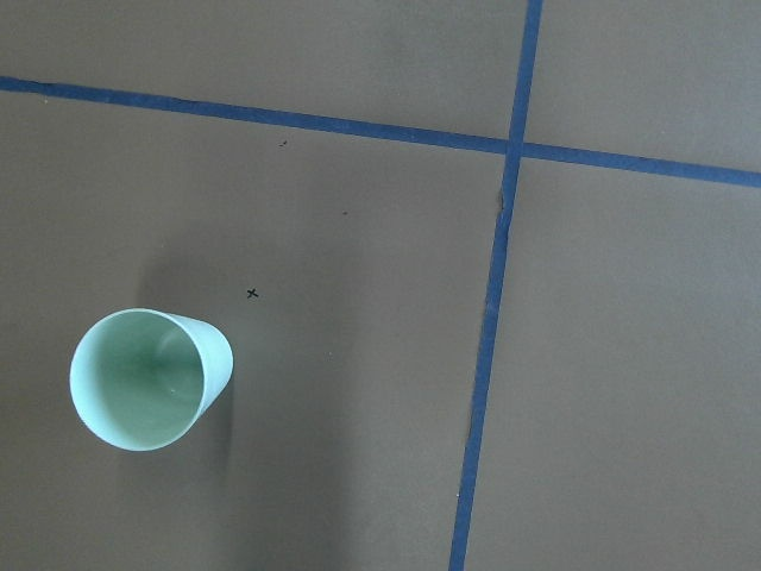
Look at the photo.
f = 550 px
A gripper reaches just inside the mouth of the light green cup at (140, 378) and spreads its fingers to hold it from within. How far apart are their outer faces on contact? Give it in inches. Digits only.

2.8

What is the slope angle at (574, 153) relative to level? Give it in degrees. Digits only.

0

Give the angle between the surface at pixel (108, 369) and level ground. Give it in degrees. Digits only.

87

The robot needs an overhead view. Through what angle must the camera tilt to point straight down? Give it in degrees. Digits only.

2

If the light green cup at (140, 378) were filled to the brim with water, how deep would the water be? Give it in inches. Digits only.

3.1

